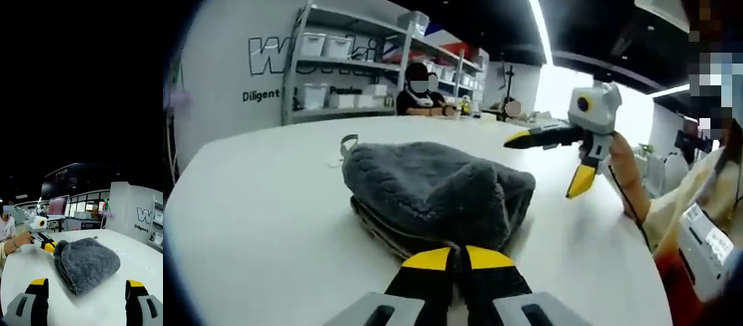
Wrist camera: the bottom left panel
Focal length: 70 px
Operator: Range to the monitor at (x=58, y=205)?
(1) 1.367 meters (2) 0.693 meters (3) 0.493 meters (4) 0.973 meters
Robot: 2
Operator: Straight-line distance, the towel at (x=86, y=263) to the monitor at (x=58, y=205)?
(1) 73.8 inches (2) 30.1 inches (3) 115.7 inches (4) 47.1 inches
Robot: 2
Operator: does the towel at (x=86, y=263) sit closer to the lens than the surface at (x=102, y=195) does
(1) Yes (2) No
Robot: 1
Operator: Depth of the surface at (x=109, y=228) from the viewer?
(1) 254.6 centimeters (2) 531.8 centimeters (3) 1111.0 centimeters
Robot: 1
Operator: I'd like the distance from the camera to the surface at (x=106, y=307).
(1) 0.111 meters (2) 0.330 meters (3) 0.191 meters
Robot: 1
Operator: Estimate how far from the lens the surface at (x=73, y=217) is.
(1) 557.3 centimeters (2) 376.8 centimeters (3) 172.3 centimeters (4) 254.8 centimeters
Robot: 4
